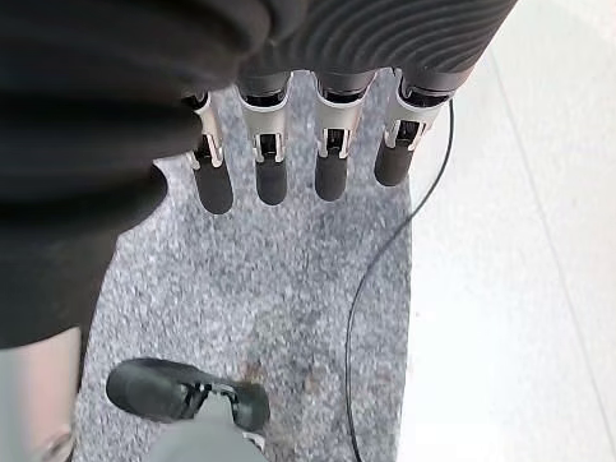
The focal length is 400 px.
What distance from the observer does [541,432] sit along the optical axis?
1.864 feet

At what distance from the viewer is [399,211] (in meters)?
0.606

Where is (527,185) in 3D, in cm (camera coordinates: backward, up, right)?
(-68.1, 7.0, 35.3)

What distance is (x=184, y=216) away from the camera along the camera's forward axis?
54.7 centimetres

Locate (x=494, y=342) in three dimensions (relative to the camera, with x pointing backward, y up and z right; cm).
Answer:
(-59.3, -16.7, 27.6)

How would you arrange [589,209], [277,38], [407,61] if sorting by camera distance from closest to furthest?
[277,38]
[407,61]
[589,209]

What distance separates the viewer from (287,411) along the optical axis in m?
0.501

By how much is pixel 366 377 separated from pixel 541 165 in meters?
0.457

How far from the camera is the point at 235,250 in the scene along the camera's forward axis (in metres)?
0.545

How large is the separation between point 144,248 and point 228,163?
164mm

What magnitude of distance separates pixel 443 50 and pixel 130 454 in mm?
535

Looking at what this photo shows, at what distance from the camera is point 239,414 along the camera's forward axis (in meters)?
0.460

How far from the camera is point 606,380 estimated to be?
60.8 centimetres

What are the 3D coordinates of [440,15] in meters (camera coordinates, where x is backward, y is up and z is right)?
(-0.083, 0.040, 0.025)

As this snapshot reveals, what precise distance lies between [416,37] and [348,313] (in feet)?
1.605

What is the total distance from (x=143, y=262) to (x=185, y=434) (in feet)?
0.974

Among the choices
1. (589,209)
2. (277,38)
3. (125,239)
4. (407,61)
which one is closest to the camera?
(277,38)

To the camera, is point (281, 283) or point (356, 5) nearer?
point (356, 5)

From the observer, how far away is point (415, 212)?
0.618 meters

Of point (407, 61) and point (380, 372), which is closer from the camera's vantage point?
point (407, 61)

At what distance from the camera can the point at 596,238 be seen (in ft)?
2.225

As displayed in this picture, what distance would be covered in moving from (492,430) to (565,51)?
66.7 centimetres
